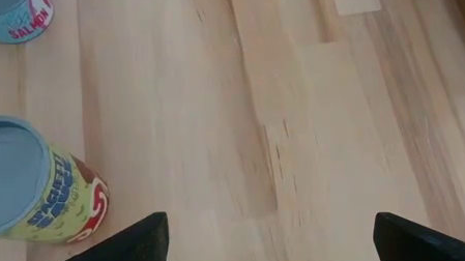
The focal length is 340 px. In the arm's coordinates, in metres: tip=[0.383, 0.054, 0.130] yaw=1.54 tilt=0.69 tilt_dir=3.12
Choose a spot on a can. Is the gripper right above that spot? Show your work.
Can: at (9, 189)
Going straight down, the gripper lands at: (261, 254)
Error right in the image ≈ -0.134 m
Error up in the image ≈ 0.027 m
Image right, in the arm's axes = (cos(yaw), sin(yaw)) = (cos(1.54), sin(1.54)) = (0.031, 1.000)
Image up, in the arm's axes = (-sin(yaw), cos(yaw)) = (-1.000, 0.031)
Move = error right · image right + error up · image up = -0.134 · (0.031, 1.000) + 0.027 · (-1.000, 0.031) = (-0.031, -0.133) m
New position = tip + move = (0.383, 0.054) + (-0.031, -0.133) = (0.352, -0.079) m
Length of the move = √((-0.031)² + (-0.133)²) = 0.137 m
Lined up (within 0.02 m)? 0.137 ≥ 0.02, so no
